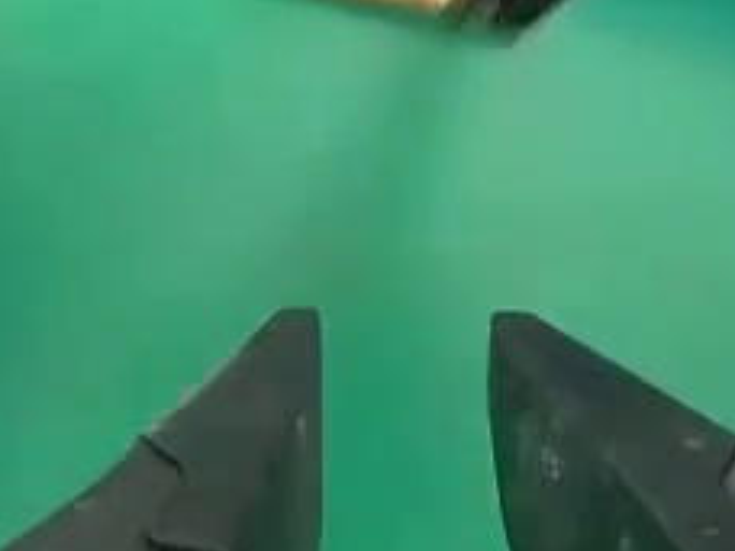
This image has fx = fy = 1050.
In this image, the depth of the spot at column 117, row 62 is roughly 0.271 m.
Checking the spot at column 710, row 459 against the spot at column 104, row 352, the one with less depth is the spot at column 710, row 459.
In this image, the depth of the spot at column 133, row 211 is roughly 0.243 m.
